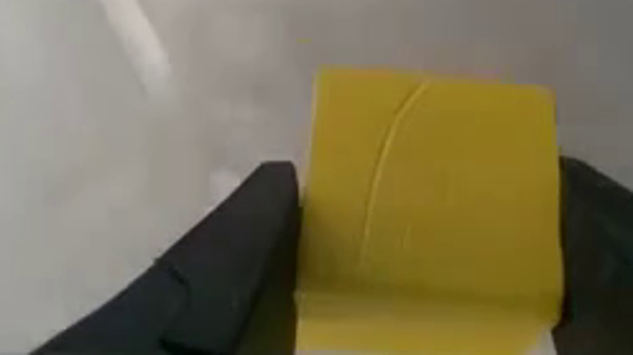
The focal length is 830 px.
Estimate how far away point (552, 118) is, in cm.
9.8
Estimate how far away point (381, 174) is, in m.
0.10
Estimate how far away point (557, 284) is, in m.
0.09
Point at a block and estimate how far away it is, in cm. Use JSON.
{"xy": [427, 215], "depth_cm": 9.3}
